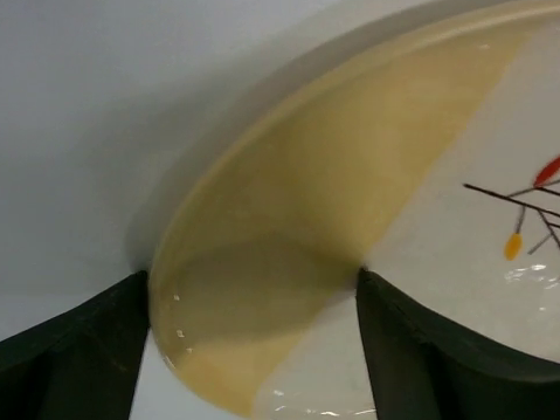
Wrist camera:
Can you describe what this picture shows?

A close-up of a shiny yellow and white plate with a painted branch design on a pale surface, with two dark gripper fingers at its near edge.

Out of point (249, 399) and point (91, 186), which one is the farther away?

point (249, 399)

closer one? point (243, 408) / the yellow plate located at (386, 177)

yellow plate located at (386, 177)

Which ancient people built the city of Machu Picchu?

The Inca

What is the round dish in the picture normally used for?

Serving or holding food

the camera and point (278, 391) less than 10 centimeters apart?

no

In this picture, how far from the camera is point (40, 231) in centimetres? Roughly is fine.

13

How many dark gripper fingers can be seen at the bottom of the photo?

Two

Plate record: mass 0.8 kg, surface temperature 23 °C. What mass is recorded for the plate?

The plate's recorded mass is 0.8 kg.

